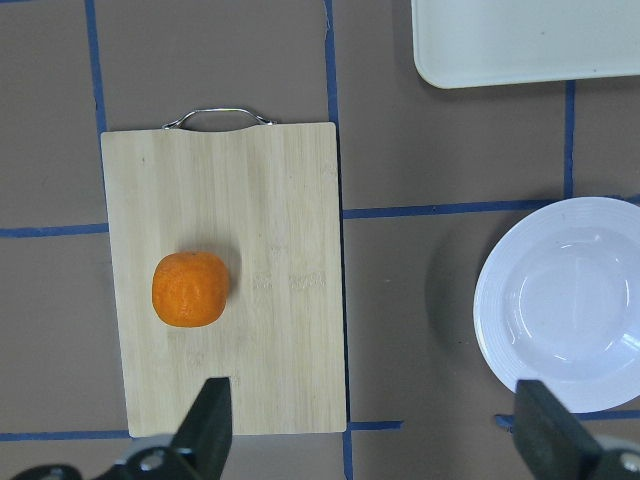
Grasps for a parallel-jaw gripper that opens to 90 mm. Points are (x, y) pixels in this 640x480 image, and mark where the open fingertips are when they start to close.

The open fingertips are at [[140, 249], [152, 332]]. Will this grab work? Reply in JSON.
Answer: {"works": false, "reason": "slips"}

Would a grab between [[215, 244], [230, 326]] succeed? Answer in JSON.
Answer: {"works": false, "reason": "slips"}

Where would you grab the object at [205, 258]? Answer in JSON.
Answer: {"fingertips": [[147, 286], [236, 288]]}

